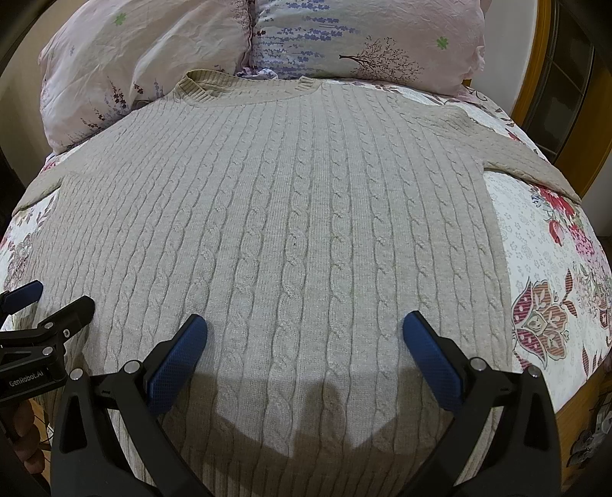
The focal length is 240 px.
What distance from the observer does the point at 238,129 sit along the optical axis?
20.7 centimetres

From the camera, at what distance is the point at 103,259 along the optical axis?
12.5 cm

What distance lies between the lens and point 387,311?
10.7cm

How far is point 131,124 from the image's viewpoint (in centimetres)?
24.7

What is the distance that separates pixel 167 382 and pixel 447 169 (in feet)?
0.721

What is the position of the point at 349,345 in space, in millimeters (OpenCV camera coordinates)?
(19, 43, 100)

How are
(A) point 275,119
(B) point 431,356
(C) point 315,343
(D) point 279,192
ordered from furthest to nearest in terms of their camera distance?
(A) point 275,119 → (D) point 279,192 → (C) point 315,343 → (B) point 431,356

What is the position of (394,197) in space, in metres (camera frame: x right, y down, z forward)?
(0.058, -0.035, 0.145)

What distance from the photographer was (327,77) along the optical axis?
0.981 feet

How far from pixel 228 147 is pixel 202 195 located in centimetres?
6.3

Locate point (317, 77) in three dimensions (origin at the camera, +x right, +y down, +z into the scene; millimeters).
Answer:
(17, -271, 295)

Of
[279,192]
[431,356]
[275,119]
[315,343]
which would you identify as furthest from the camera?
[275,119]

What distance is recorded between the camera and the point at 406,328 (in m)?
0.099

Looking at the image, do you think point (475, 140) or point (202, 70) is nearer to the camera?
point (475, 140)

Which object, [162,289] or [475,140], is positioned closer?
[162,289]

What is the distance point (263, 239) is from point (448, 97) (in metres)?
0.410

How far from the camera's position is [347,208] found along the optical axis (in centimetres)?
14.1

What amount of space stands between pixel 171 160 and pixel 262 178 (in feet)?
0.342

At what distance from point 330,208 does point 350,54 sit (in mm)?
295

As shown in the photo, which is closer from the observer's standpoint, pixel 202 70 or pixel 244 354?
pixel 244 354

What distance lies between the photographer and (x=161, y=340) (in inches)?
3.93

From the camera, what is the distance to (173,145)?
0.660ft

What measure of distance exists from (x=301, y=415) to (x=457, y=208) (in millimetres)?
156
